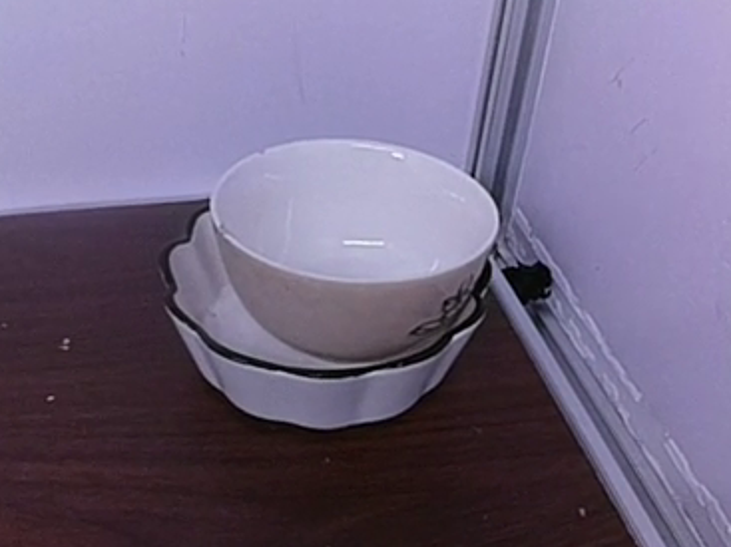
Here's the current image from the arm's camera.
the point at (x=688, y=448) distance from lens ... 11.2 in
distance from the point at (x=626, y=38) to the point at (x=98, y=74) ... 12.2 in
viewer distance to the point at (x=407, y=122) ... 17.6 in
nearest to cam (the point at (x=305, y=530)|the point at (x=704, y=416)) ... The point at (x=305, y=530)
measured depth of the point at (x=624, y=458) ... 11.6 in
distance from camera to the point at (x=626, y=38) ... 12.6 in
